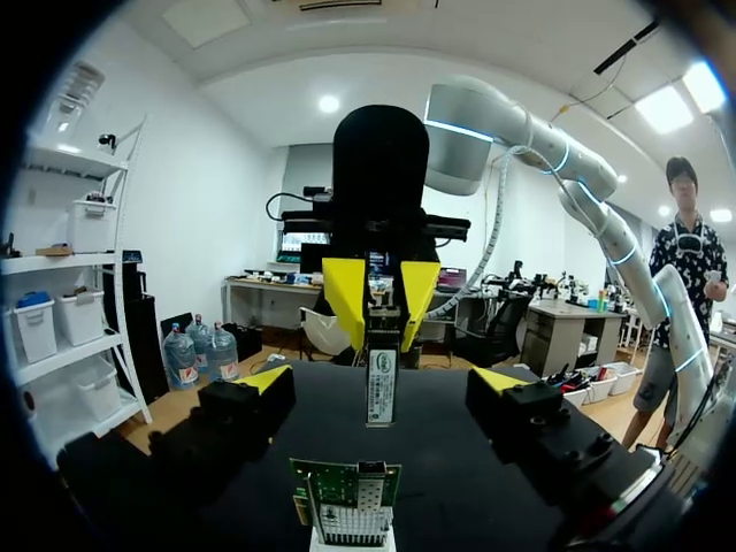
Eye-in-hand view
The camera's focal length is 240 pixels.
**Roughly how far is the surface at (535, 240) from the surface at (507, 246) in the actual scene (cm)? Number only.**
44.7

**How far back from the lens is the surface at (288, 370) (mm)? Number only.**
101

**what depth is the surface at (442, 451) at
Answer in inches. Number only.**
11.0

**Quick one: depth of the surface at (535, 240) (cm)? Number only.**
275.2

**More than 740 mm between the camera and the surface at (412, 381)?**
no

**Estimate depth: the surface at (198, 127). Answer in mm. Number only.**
1453

